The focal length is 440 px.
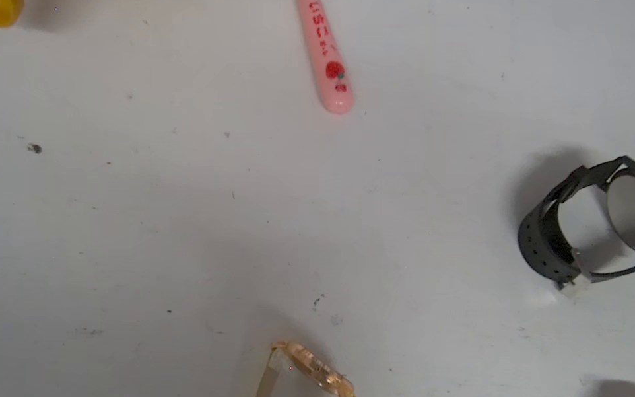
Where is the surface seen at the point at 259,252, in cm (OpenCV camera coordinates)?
(-2.7, 2.4, 20.3)

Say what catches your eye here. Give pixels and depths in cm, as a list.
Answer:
- rose-gold watch (313, 373): 15.7 cm

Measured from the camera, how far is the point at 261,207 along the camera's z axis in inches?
8.38

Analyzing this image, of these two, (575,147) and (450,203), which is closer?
(450,203)

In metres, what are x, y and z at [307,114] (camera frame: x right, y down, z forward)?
(-0.006, -0.039, 0.240)

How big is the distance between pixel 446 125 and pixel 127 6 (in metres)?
0.18

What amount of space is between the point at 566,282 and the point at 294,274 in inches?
5.14

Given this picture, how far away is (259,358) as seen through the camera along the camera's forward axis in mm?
183

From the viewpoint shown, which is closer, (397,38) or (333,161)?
(333,161)

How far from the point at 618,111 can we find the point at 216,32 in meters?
0.23

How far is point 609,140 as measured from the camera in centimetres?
26.8

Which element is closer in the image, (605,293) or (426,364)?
(426,364)

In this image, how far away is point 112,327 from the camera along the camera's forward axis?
178 millimetres

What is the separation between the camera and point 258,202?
0.702 feet

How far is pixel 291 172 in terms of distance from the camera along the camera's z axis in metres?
0.22

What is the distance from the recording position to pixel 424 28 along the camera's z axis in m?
0.28

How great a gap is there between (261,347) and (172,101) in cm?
12.4

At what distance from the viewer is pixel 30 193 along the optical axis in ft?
0.64
